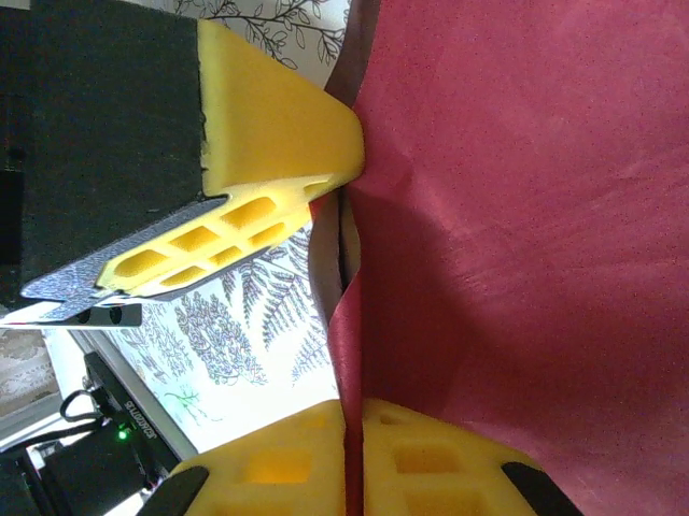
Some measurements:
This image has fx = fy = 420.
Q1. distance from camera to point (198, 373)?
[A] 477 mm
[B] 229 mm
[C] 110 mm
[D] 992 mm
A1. [B]

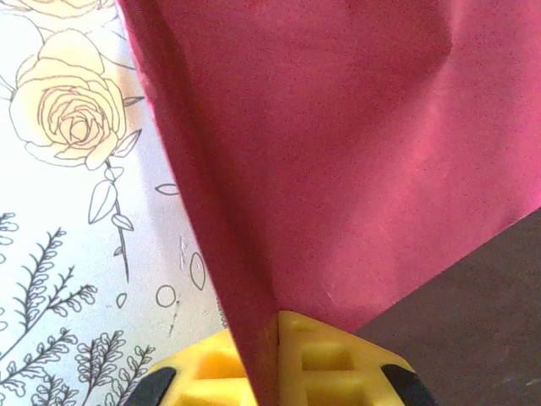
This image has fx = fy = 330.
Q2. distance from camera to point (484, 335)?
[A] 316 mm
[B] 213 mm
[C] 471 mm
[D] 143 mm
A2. [D]

